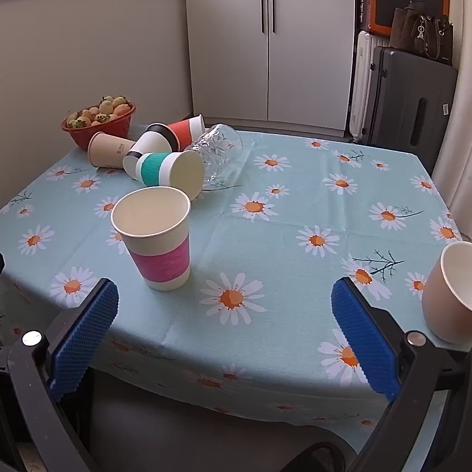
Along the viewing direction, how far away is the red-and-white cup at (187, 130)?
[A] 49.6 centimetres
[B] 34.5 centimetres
A
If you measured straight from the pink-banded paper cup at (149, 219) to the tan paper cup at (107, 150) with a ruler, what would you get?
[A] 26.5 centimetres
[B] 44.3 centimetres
A
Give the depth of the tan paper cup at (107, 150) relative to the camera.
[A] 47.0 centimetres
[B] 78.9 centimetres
A
